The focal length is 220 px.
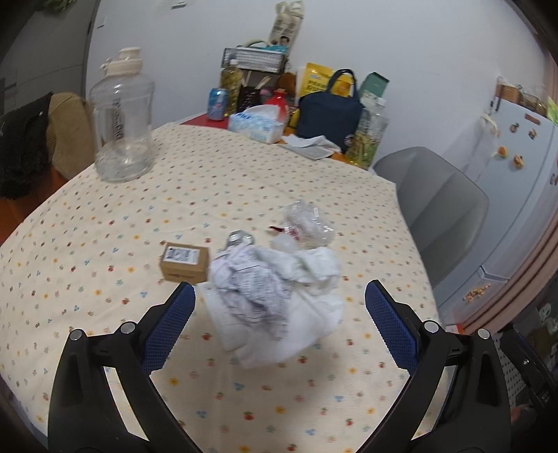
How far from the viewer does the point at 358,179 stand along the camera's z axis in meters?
0.527

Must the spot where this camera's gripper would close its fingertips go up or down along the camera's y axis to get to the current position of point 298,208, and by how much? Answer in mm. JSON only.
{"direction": "up", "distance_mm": 53}

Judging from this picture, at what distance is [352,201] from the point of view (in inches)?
16.69

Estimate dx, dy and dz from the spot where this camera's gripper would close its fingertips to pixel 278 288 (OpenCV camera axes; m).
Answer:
(0.000, 0.016, 0.033)

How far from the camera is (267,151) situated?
1.685 feet

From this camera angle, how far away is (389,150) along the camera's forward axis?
0.957 metres

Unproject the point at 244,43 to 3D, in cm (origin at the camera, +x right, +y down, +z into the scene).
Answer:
(-15.2, -79.6, 69.4)

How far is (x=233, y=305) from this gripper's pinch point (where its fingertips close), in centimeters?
5.9

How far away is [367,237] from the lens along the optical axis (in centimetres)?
34.1

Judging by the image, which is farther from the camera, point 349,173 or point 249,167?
point 349,173

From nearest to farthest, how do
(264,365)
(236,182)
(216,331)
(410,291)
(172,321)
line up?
(172,321) → (264,365) → (216,331) → (410,291) → (236,182)

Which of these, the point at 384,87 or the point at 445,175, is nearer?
the point at 445,175

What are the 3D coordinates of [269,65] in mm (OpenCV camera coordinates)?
(-40, -638, 697)

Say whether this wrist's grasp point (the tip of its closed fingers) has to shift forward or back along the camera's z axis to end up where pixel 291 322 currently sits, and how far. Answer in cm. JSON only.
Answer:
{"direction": "forward", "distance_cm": 4.6}

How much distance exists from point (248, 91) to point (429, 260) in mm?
897

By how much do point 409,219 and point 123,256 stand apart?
2.637 ft

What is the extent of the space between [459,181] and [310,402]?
0.771m

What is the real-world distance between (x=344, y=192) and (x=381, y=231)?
0.123 metres

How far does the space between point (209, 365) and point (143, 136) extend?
0.351 meters

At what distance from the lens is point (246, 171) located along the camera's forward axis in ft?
1.322

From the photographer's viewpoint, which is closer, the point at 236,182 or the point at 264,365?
the point at 264,365

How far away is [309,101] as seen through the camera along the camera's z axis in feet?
2.017

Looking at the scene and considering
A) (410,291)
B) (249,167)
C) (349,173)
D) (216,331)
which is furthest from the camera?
(349,173)

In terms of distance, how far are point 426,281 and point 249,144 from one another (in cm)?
50.1

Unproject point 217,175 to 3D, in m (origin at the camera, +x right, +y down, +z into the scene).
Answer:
(-0.112, -0.086, 0.373)

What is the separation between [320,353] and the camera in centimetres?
17.5

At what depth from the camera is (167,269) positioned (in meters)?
0.182
